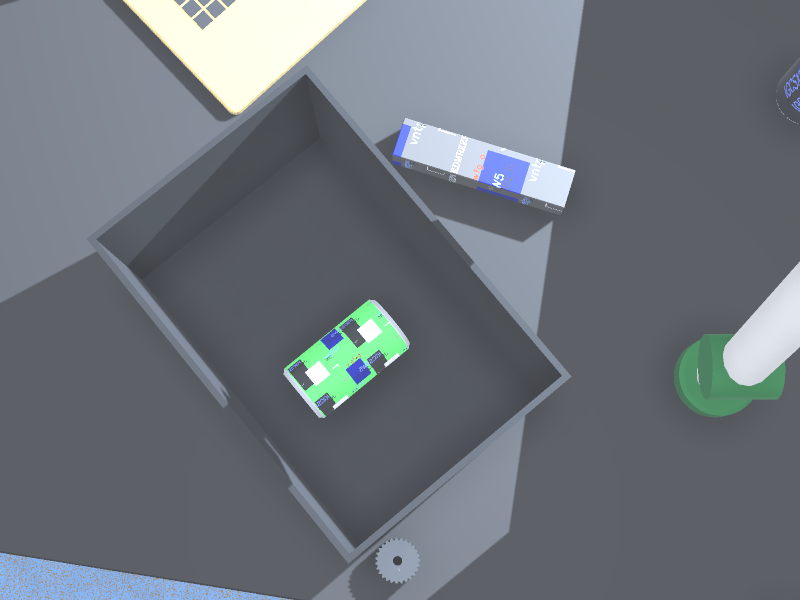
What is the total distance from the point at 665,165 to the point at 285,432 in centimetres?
50.5

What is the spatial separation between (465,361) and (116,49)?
0.520m

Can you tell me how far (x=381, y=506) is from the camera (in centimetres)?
139.3

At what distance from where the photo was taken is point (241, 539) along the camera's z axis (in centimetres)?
139.1

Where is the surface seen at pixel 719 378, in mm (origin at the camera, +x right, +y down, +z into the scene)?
(306, 75, 1268)

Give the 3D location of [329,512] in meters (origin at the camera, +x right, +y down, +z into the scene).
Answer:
(-0.073, 0.221, 1.381)

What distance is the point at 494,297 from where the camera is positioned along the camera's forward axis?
121.3 centimetres

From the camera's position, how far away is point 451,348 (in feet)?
4.655

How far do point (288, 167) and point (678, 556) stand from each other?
588mm

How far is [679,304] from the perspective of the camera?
1.429 metres

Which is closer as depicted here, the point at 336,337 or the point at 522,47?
the point at 336,337

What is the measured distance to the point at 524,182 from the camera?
1412mm

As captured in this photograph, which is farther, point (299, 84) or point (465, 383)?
point (465, 383)

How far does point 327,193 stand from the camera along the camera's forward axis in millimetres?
1445

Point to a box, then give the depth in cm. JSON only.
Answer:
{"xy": [483, 166], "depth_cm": 141.5}

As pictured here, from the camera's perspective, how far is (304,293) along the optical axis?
142.8 cm

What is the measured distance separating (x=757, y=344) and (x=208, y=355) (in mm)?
578

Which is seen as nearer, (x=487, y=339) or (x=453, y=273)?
(x=453, y=273)

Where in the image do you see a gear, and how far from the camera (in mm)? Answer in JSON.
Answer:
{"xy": [402, 568], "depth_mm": 1364}
